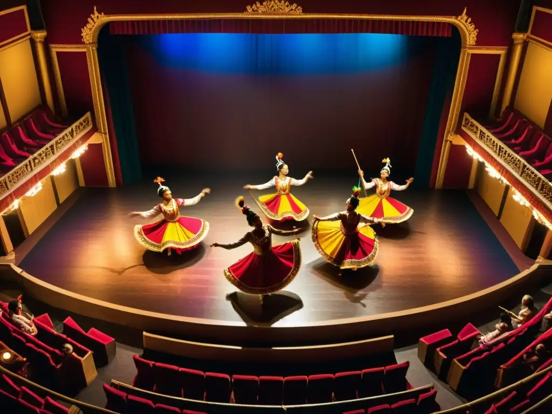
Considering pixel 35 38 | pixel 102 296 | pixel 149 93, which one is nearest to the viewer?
pixel 102 296

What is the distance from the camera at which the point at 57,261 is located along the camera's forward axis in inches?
307

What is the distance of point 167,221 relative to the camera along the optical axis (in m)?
7.69

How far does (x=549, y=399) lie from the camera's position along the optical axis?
15.4 feet

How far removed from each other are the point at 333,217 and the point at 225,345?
222 centimetres

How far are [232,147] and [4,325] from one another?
5.48 m

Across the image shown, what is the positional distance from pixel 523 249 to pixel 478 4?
13.0ft

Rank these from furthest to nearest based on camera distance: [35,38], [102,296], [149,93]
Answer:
[149,93] > [35,38] > [102,296]

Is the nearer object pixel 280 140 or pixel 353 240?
pixel 353 240

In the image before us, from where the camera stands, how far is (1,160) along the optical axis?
24.1ft

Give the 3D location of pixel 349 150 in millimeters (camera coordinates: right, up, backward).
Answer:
(1495, 1145, -10430)

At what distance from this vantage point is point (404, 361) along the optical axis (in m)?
6.32

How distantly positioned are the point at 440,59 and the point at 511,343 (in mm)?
5162

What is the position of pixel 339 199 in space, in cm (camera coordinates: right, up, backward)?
(115, 13, -936)

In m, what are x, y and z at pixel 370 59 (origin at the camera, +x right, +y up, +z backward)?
(1.75, 2.74, -9.49)

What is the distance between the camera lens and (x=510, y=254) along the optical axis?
315 inches

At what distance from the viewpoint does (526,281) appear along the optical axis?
7340mm

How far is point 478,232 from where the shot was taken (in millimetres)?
8570

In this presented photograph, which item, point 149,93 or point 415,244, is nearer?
point 415,244

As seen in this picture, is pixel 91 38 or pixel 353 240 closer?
pixel 353 240

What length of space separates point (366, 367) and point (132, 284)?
340 centimetres

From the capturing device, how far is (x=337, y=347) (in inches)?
252

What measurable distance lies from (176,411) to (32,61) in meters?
6.36
